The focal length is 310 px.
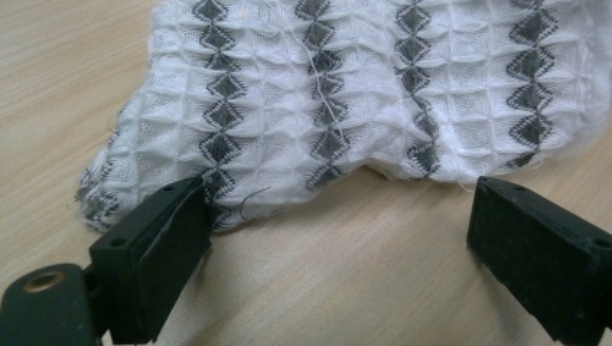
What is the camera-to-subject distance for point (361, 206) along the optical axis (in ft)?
0.356

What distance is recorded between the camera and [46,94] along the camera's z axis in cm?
13.2

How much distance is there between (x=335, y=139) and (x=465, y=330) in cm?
6.8

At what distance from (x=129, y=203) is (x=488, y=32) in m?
0.126

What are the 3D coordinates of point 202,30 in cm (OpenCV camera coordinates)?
(-3.7, -5.1, 11.2)

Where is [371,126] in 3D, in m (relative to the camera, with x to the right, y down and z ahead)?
(0.020, -0.014, 0.094)

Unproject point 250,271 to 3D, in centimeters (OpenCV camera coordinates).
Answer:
(-1.8, 3.1, 9.8)

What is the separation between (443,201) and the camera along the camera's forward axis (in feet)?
0.358

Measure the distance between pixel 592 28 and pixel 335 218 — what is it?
0.098m

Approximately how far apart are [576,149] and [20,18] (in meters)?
0.253

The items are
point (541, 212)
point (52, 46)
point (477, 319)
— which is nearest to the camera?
point (541, 212)

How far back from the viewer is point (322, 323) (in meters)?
0.091

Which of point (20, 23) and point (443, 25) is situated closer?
point (443, 25)

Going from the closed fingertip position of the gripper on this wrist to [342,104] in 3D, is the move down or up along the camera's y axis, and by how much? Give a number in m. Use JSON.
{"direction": "up", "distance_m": 0.029}

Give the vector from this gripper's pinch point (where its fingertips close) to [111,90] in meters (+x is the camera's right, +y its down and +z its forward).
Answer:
(-0.093, -0.043, 0.020)

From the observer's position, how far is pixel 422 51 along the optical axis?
109 millimetres

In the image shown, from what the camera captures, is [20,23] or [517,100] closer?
[517,100]

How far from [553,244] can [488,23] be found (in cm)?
7.6

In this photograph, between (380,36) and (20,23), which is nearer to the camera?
(380,36)

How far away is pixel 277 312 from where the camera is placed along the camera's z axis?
0.093m

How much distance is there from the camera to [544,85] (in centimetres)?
9.9

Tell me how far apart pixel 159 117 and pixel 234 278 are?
0.181 ft

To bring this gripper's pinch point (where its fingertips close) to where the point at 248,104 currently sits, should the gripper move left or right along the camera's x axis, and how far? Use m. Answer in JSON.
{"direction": "left", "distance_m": 0.029}

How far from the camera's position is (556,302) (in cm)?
6.4

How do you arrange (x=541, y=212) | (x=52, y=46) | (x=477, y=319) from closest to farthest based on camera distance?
(x=541, y=212) < (x=477, y=319) < (x=52, y=46)

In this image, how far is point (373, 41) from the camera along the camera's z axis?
10.5cm

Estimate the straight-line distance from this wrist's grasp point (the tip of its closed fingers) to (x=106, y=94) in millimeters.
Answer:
105
